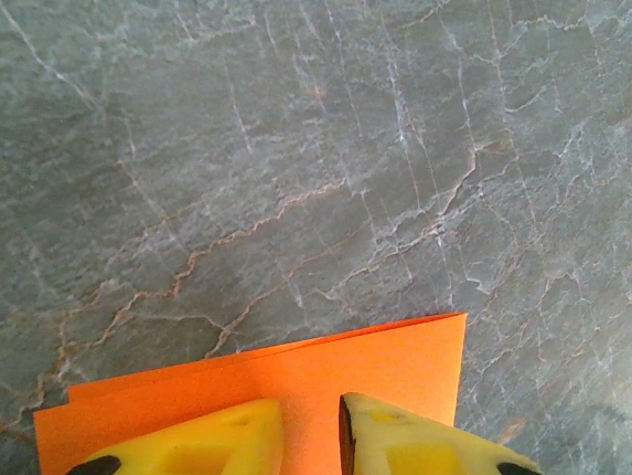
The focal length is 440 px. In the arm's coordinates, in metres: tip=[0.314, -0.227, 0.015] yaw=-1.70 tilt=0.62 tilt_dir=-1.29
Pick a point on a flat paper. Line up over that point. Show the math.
Flat paper: pixel (391, 355)
Where the gripper would land: (296, 412)
Error right in the image ~ 0.027 m
Error up in the image ~ 0.007 m
Image right, in the arm's axes = (cos(yaw), sin(yaw)) = (cos(-1.70), sin(-1.70)) = (-0.129, -0.992)
Image up, in the arm's axes = (-sin(yaw), cos(yaw)) = (0.992, -0.129)
Move = error right * image right + error up * image up = 0.027 * (-0.129, -0.992) + 0.007 * (0.992, -0.129) = (0.003, -0.028) m
Target = tip + move = (0.314, -0.227) + (0.003, -0.028) = (0.317, -0.255) m
Distance to move = sqrt(0.003**2 + (-0.028)**2) = 0.028 m
Lined up to begin with (within 0.02 m)? 0.028 >= 0.02, so no
